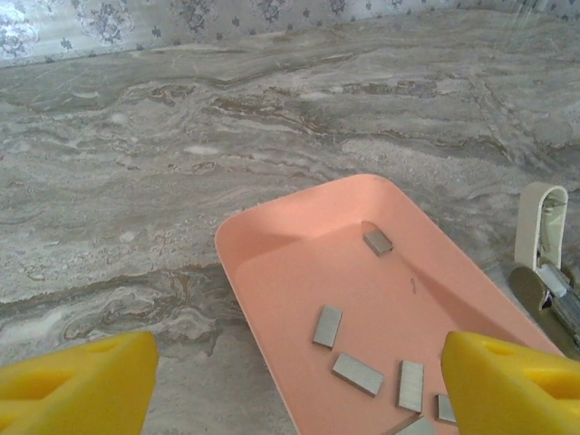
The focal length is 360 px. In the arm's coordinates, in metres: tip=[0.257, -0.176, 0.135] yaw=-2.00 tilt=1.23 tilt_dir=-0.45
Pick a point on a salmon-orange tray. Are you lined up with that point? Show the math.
Salmon-orange tray: at (290, 263)
Where the gripper would land, going straight down: below the image
Error right in the image ≈ -0.002 m
Error up in the image ≈ 0.115 m
Image right, in the arm's axes = (cos(yaw), sin(yaw)) = (cos(-2.00), sin(-2.00)) = (-0.416, -0.909)
Image up, in the arm's axes = (-sin(yaw), cos(yaw)) = (0.909, -0.416)
Move = error right × image right + error up × image up = -0.002 × (-0.416, -0.909) + 0.115 × (0.909, -0.416) = (0.105, -0.046) m
New position = tip + move = (0.257, -0.176) + (0.105, -0.046) = (0.362, -0.222) m
Length of the move = √(0.105² + (-0.046)²) = 0.115 m
Lined up (within 0.02 m)? 0.115 ≥ 0.02, so no
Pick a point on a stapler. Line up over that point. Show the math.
Stapler: at (544, 272)
Where the gripper would land, going straight down: below the image
Error right in the image ≈ 0.163 m
Error up in the image ≈ 0.096 m
Image right, in the arm's axes = (cos(yaw), sin(yaw)) = (cos(-2.00), sin(-2.00)) = (-0.416, -0.909)
Image up, in the arm's axes = (-sin(yaw), cos(yaw)) = (0.909, -0.416)
Move = error right × image right + error up × image up = 0.163 × (-0.416, -0.909) + 0.096 × (0.909, -0.416) = (0.019, -0.188) m
New position = tip + move = (0.257, -0.176) + (0.019, -0.188) = (0.276, -0.364) m
Length of the move = √(0.019² + (-0.188)²) = 0.189 m
Lined up already (within 0.02 m)? 0.189 ≥ 0.02, so no
